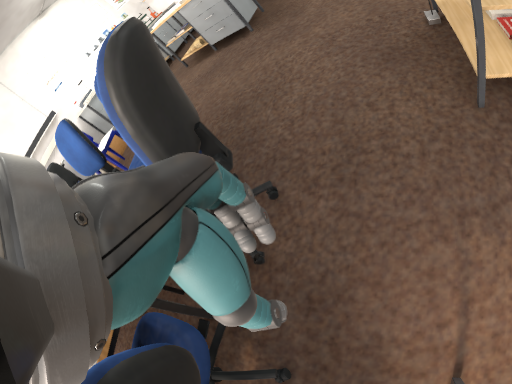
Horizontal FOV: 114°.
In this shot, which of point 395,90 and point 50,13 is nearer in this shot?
point 395,90

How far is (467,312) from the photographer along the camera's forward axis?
22.12 inches

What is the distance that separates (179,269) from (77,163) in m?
2.124

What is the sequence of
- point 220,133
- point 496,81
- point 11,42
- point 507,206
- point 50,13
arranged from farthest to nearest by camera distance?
point 50,13, point 11,42, point 220,133, point 496,81, point 507,206

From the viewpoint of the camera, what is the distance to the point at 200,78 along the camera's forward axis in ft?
9.271

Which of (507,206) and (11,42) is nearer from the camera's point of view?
(507,206)

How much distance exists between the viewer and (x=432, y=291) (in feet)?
2.204

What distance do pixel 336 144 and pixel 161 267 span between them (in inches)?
48.64

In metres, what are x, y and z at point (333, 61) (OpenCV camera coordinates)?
(0.519, -0.873, 1.521)

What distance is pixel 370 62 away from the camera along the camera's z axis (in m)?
1.316

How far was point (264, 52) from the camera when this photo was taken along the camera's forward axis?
7.131 feet

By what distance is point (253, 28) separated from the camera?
8.944 feet

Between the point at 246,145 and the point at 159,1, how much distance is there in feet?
16.916

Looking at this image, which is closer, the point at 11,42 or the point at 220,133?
the point at 220,133

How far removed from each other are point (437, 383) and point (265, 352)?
0.673 metres

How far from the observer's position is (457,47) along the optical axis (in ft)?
3.177

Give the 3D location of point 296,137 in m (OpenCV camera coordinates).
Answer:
(0.224, -0.301, 1.391)

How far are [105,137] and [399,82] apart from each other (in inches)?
118.06

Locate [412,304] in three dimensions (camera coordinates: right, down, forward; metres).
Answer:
(0.523, 0.376, 0.694)

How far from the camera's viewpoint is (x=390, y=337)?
2.244 ft

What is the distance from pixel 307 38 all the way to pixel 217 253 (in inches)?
88.49

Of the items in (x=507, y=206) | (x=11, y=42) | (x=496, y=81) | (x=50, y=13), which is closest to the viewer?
(x=507, y=206)

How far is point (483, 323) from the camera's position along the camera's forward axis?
1.668 ft
